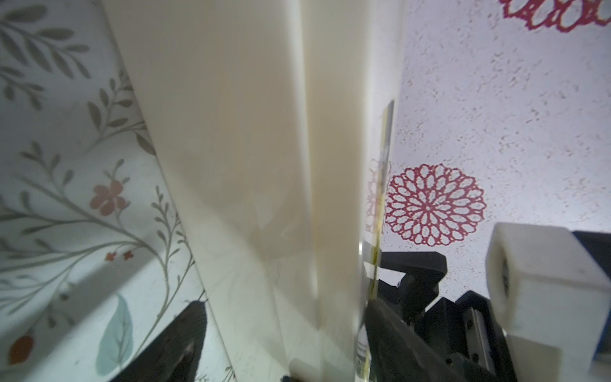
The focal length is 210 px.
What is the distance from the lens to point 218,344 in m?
0.153

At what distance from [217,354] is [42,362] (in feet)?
0.342

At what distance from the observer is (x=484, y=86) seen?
0.312 meters

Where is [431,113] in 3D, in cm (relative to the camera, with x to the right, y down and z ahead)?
(23.3, -11.8, 35.3)

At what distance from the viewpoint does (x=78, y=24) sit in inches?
2.76

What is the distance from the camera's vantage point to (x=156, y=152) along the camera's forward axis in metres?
0.097

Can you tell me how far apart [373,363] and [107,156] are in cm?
12.9

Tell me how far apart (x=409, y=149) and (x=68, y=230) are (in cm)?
43.9

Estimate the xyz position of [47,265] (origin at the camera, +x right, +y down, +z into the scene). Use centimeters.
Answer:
(-8.0, 2.3, 7.0)

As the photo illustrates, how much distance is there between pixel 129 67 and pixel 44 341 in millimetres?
95

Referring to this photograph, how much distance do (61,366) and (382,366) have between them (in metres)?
0.116

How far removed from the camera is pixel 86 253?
0.079 metres

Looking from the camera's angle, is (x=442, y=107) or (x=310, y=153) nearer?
(x=310, y=153)

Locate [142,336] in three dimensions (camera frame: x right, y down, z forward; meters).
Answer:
(-0.069, 0.065, 0.100)

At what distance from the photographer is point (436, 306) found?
15.8cm

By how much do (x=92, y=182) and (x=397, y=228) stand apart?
494 millimetres

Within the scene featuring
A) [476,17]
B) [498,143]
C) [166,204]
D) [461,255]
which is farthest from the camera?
[461,255]

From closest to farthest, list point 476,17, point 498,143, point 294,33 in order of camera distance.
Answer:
1. point 294,33
2. point 476,17
3. point 498,143

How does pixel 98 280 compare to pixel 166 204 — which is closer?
pixel 98 280

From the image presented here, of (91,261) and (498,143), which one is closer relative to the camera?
(91,261)

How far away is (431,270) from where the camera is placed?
0.549 feet

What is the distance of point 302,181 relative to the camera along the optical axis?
0.220 feet

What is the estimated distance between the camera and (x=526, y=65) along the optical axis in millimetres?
288
